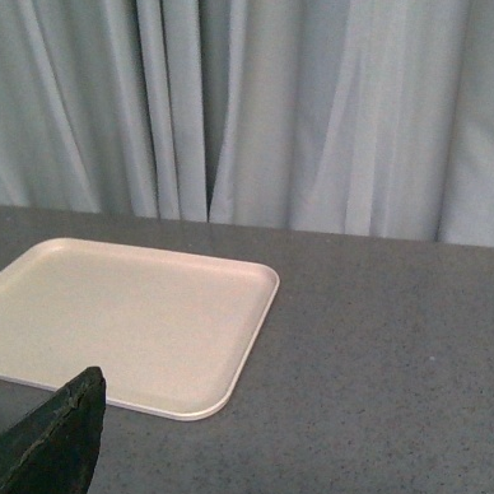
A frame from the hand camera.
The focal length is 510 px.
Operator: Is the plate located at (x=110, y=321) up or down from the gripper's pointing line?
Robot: Down.
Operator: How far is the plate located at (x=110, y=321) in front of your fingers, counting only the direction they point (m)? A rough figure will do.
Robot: Roughly 0.34 m.
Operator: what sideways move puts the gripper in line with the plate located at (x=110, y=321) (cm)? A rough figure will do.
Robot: Left: 18 cm.
